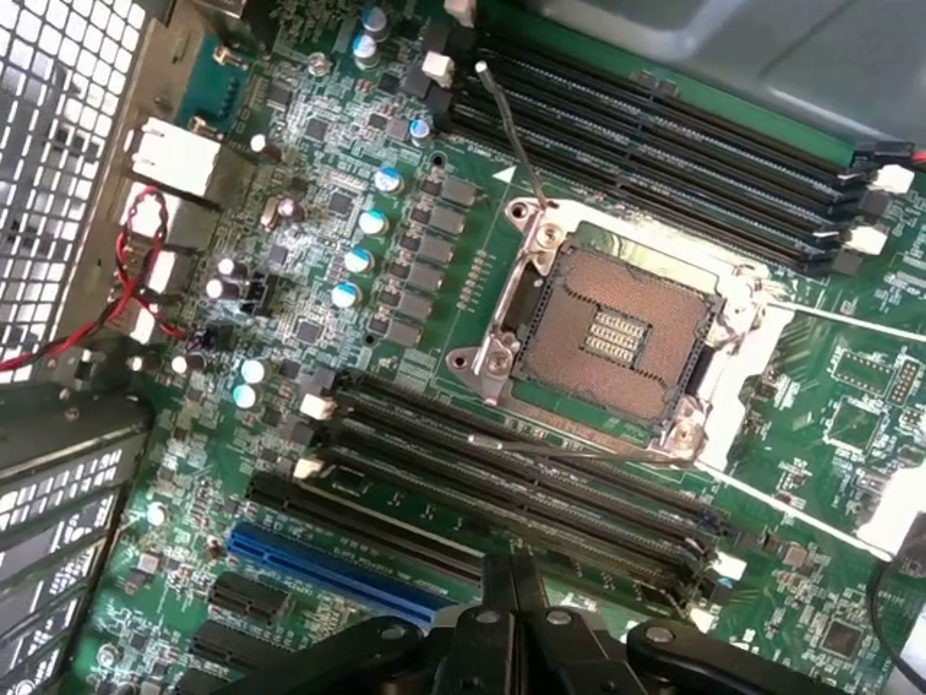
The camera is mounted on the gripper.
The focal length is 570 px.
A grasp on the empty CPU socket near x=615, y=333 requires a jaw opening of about 5.9 centimetres.
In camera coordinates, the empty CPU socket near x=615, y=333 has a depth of 20.1 centimetres.
